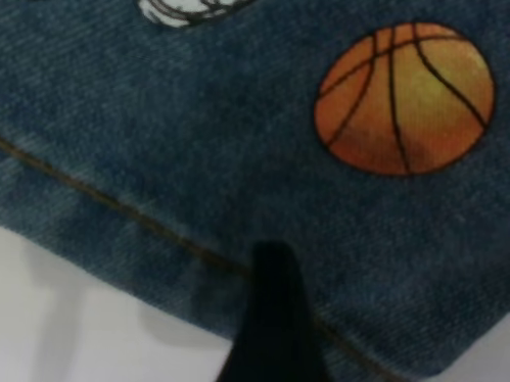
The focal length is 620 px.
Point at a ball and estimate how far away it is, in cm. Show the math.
Pixel: (404, 105)
Edge pixels: (404, 24), (404, 175)
Apparent size = 175 - 24 = 151 px
Physical size: about 3.0 cm
Distance from the camera = focal length * physical size / apparent size = 620 * 3.0 / 151 = 12.3 cm
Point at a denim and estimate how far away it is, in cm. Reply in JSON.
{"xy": [147, 149], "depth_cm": 12.8}
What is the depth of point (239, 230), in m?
0.132
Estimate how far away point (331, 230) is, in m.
0.130
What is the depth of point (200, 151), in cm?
12.8
